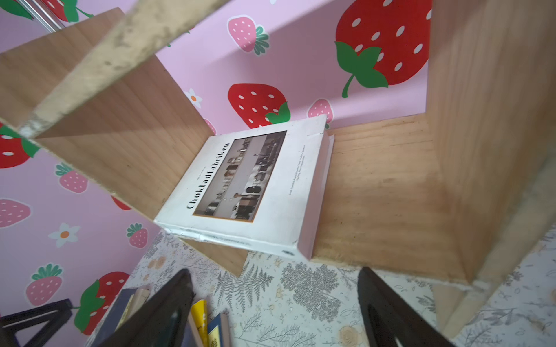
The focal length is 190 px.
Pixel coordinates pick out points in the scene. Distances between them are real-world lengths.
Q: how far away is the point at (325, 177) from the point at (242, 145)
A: 14.7 cm.
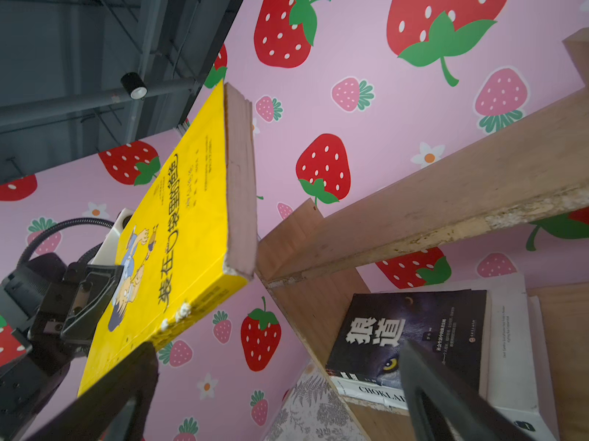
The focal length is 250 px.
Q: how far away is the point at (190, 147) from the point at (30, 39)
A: 336.5 cm.
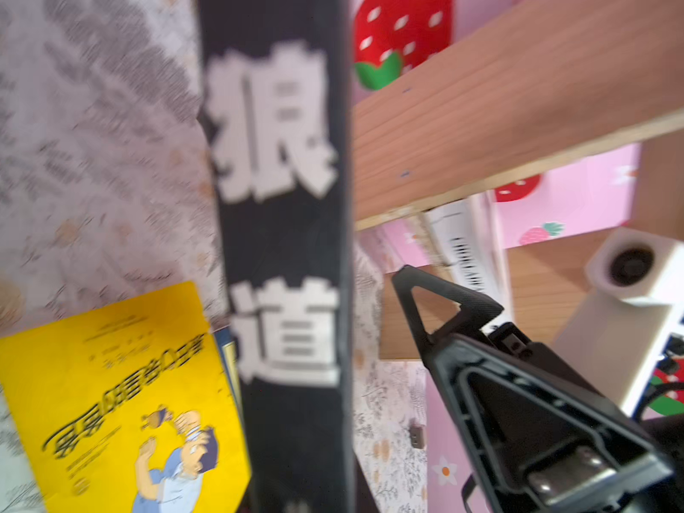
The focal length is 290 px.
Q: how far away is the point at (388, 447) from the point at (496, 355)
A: 56.0 cm.
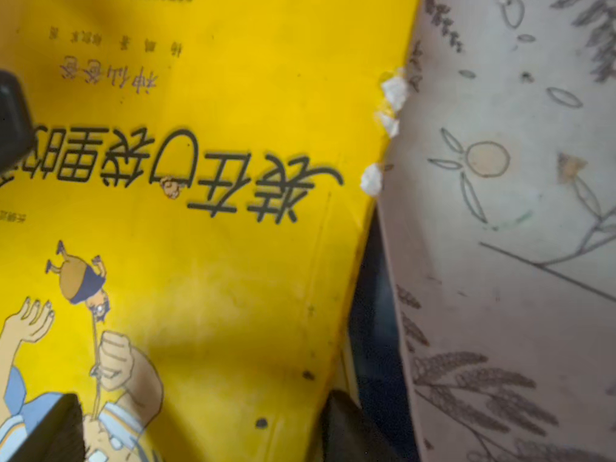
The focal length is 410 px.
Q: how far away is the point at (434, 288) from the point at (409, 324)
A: 1.0 cm.
